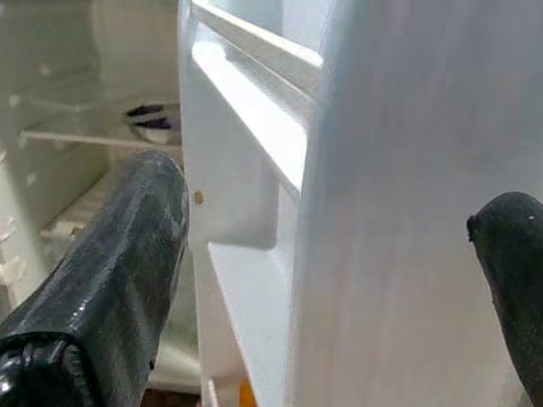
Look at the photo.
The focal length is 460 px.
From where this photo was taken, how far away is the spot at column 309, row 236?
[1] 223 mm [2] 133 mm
[2] 133 mm

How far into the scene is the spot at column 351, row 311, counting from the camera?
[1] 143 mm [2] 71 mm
[1] 143 mm

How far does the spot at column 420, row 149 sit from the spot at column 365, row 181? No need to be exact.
16 mm.

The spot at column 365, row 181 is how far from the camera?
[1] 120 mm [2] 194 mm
[1] 120 mm

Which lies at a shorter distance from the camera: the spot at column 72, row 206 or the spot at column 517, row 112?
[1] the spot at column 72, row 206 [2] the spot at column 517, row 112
[2] the spot at column 517, row 112

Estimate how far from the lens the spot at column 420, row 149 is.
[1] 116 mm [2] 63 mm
[1] 116 mm

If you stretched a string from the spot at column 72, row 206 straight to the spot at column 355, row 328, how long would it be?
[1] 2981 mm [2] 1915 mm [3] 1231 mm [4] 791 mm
[4] 791 mm

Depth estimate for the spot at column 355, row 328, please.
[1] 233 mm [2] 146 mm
[2] 146 mm

